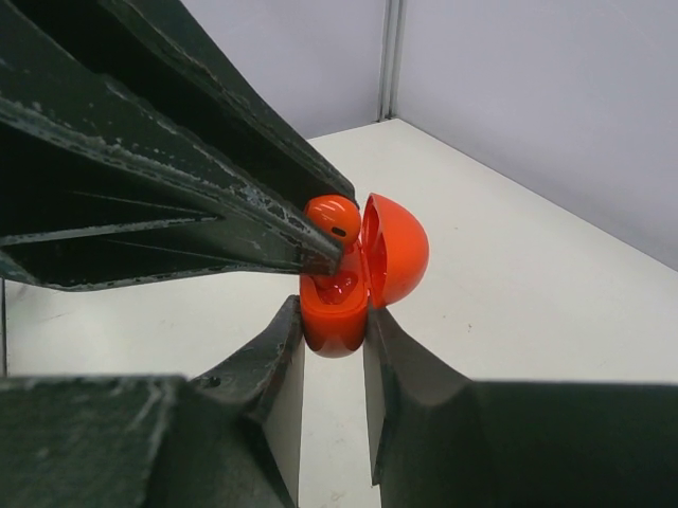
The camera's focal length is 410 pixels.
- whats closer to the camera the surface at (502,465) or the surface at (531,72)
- It looks like the surface at (502,465) is nearer.
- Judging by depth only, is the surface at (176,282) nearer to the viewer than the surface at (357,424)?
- no
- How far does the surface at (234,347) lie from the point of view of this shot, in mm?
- Depth: 404 millimetres.
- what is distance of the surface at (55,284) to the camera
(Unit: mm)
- It's 103 millimetres away.
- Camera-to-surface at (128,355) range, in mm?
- I'd estimate 394 millimetres.
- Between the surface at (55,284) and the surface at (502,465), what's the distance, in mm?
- Best guess: 110 millimetres.
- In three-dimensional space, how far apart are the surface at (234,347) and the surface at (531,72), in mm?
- Best guess: 574 millimetres.
